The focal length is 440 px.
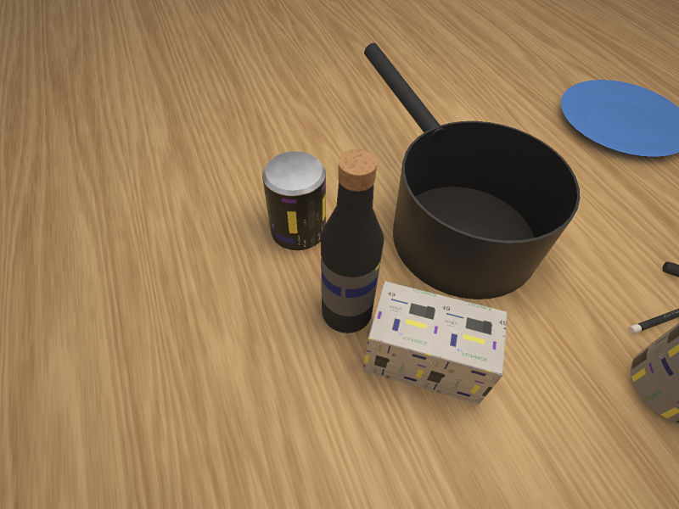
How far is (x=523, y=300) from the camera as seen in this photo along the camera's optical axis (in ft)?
1.780

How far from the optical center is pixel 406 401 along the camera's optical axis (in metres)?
0.465

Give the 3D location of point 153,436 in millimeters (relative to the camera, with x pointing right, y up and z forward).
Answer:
(-184, -180, 438)

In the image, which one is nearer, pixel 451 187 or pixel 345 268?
pixel 345 268

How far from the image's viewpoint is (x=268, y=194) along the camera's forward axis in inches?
20.16

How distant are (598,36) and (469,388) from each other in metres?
0.889

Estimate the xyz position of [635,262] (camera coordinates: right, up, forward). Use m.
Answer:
(0.388, -0.011, 0.582)

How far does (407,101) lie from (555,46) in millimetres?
538

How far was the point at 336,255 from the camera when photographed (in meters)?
0.401

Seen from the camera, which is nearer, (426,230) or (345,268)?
(345,268)

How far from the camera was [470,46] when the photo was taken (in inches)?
35.70

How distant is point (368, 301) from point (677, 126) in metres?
0.653

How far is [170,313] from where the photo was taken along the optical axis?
521 mm

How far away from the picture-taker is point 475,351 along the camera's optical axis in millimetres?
414

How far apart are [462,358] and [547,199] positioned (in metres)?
0.272

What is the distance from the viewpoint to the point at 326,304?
0.484 m

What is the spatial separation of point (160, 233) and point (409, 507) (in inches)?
17.35

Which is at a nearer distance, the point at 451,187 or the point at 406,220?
the point at 406,220

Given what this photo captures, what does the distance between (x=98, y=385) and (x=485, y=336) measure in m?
0.401

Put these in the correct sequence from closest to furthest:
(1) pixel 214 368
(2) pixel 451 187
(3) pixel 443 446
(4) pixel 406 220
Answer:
(3) pixel 443 446 < (1) pixel 214 368 < (4) pixel 406 220 < (2) pixel 451 187

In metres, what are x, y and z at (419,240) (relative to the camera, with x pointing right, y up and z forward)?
(0.092, 0.016, 0.510)

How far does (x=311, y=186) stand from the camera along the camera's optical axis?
499 millimetres

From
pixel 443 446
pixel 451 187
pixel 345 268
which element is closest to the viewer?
pixel 345 268
